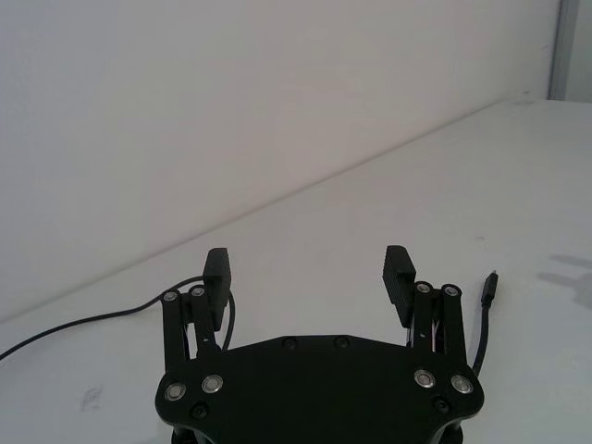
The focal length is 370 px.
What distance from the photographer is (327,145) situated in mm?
549

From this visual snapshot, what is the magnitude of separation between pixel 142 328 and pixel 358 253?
9.29 inches

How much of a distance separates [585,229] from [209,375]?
1.220 feet

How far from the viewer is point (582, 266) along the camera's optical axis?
297 millimetres

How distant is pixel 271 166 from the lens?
515mm

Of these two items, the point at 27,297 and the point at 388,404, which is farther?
the point at 27,297

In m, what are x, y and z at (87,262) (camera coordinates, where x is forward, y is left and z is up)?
(0.446, 0.256, -0.048)

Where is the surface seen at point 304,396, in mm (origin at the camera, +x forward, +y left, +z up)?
(96, -3, -46)

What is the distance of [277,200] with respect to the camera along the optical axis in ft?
1.79

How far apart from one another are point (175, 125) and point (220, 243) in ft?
0.52

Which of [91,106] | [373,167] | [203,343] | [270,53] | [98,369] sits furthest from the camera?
[373,167]

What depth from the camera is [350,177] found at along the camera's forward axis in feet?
1.87

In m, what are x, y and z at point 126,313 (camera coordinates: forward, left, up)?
(0.388, 0.181, -0.096)

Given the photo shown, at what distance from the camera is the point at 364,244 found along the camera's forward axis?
0.41 metres

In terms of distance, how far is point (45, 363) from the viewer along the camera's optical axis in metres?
0.34

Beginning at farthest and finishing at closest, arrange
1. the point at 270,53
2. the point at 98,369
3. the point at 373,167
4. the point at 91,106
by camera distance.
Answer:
the point at 373,167 > the point at 270,53 > the point at 91,106 > the point at 98,369

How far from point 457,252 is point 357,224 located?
0.421ft

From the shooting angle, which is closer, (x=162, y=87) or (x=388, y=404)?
(x=388, y=404)

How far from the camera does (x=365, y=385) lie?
9.9 centimetres

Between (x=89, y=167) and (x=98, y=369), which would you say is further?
(x=89, y=167)

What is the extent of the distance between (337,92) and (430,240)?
259mm

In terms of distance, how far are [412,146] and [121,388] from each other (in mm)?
540

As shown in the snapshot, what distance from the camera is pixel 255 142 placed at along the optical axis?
489 mm
